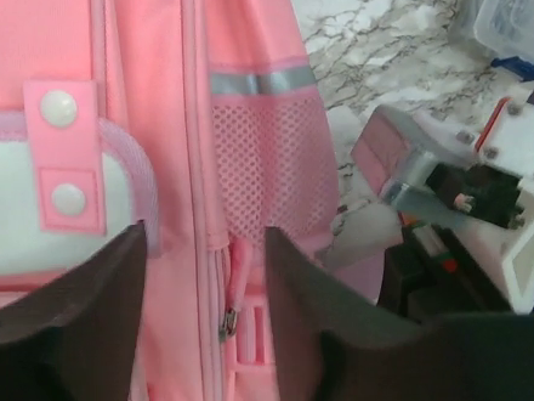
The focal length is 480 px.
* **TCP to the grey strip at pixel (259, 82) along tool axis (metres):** 0.058
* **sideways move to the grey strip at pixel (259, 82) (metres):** right by 0.019
